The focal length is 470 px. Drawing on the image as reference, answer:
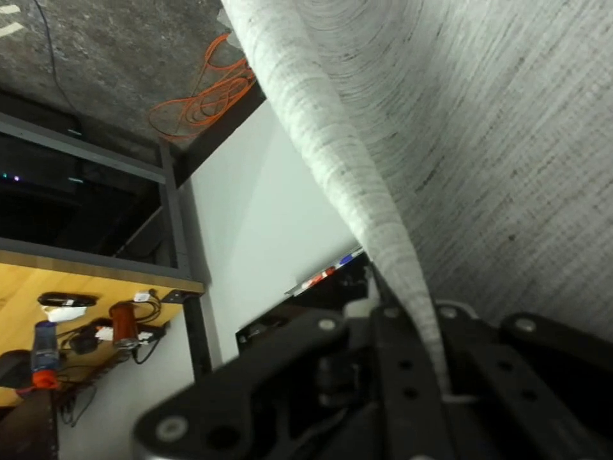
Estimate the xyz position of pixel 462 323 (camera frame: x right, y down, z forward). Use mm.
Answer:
(41, 24, 122)

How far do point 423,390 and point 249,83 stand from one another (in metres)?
2.043

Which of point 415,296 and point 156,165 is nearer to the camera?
point 415,296

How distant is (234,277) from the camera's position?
5.607 feet

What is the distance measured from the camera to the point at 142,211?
83.33 inches

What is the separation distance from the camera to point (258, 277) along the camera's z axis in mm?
1617

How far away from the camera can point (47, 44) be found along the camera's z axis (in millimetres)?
1691

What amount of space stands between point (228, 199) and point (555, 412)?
5.894ft

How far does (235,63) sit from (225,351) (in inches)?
44.84

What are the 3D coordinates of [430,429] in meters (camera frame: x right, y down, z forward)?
(0.020, 0.033, 0.077)

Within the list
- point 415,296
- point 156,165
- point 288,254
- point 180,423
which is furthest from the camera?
point 156,165

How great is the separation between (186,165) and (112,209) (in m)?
0.383

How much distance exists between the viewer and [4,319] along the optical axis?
1603 mm

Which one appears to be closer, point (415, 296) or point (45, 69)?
point (415, 296)

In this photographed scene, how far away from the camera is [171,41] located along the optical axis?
5.783ft

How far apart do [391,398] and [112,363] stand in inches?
89.41

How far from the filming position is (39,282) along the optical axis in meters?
1.507

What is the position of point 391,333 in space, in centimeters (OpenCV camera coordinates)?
(2.1, 2.6, 11.6)

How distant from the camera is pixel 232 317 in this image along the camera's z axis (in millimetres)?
1670

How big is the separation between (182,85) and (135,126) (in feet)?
0.965

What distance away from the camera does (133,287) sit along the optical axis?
1674mm

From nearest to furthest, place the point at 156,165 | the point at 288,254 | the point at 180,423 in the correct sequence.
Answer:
the point at 180,423, the point at 288,254, the point at 156,165

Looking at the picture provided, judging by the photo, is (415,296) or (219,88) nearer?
(415,296)
